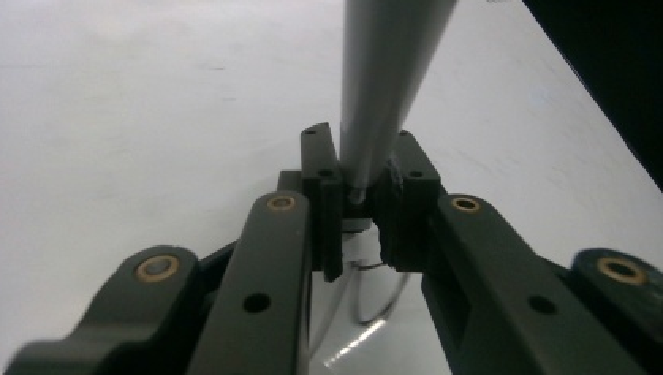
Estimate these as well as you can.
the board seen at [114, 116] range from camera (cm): 10.2
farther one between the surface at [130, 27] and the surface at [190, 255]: surface at [130, 27]
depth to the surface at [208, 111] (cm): 11.5
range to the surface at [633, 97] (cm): 23.7
